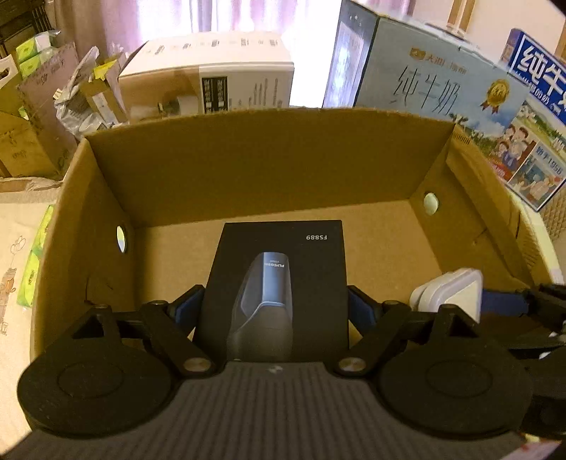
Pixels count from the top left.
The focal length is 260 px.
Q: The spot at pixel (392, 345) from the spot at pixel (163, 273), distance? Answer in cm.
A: 21.5 centimetres
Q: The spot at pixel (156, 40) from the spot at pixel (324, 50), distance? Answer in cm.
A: 99.5 centimetres
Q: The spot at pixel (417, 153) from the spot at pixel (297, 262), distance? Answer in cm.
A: 18.6 centimetres
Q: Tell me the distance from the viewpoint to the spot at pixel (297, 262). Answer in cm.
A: 14.1 centimetres
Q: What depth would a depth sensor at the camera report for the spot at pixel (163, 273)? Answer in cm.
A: 23.2 centimetres
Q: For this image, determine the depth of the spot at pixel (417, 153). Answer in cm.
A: 23.4 centimetres
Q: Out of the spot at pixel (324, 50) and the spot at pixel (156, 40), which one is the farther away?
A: the spot at pixel (324, 50)
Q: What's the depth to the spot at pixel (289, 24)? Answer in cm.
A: 90.4 centimetres
